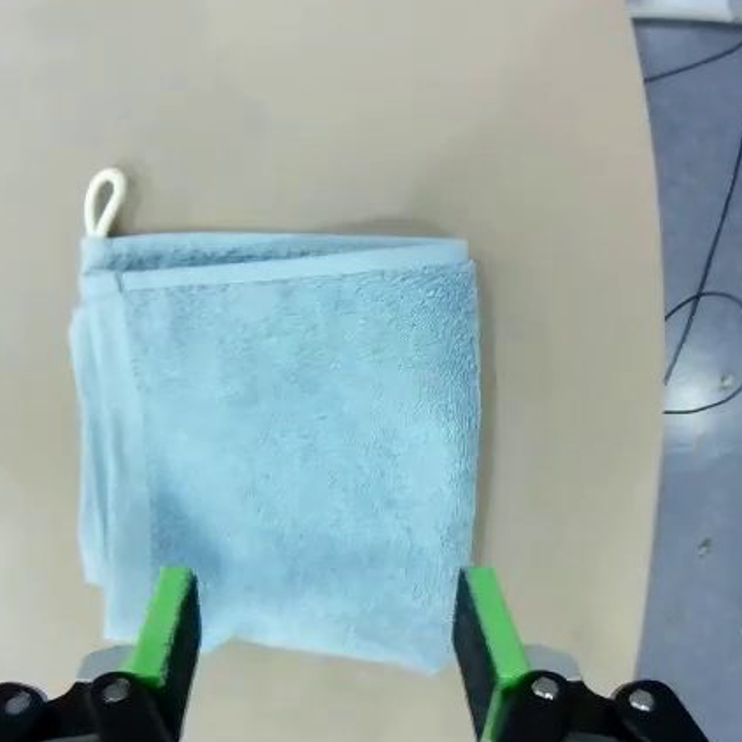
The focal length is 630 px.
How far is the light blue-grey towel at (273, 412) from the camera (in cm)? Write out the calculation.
True span ~ 17.4 cm
Opposite edges: (267, 643), (278, 235)
Apparent span = sqrt((278 - 267)**2 + (643 - 235)**2) = 408 px
Distance from the camera = focal length * true span / apparent span = 630 * 17.4 / 408 = 26.9 cm
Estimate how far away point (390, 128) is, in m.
0.23
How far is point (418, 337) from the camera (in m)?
0.23
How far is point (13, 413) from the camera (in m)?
0.31
